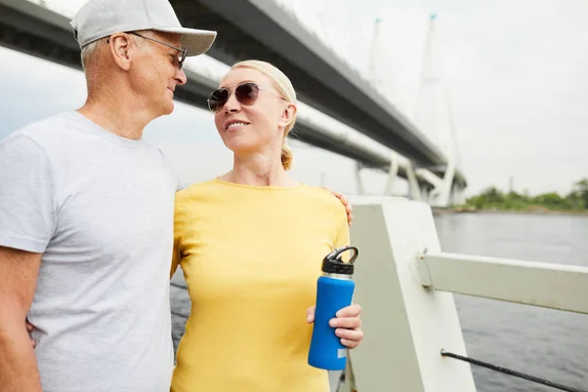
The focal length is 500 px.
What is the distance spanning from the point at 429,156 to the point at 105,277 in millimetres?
30072

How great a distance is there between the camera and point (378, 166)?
3411cm

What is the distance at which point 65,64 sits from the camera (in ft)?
40.3

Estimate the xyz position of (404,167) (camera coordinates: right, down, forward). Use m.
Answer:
(7.37, -1.88, 33.48)

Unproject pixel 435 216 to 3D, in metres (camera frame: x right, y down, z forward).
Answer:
(10.36, 1.46, 36.52)

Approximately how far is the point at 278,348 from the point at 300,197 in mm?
335

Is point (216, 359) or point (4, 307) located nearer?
point (4, 307)

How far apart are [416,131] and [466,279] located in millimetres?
21933

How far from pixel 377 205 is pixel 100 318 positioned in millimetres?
752

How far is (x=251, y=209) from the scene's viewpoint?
3.64 ft

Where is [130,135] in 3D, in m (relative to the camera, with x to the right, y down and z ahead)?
(-0.32, -0.12, 0.99)

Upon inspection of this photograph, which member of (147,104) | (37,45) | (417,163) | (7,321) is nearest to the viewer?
(7,321)

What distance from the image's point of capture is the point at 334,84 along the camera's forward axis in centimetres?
1437

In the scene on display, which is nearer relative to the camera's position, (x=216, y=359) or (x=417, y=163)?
(x=216, y=359)

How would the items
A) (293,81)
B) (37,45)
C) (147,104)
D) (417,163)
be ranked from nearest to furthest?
(147,104), (37,45), (293,81), (417,163)

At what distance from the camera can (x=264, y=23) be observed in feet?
32.5

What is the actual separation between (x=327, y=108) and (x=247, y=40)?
6.36 metres

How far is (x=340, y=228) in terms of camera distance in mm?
1187

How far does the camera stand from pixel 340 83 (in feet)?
47.0

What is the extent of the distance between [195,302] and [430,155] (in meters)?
29.5

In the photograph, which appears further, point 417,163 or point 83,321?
point 417,163

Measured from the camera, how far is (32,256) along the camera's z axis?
796 millimetres

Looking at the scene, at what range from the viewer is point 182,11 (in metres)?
9.71
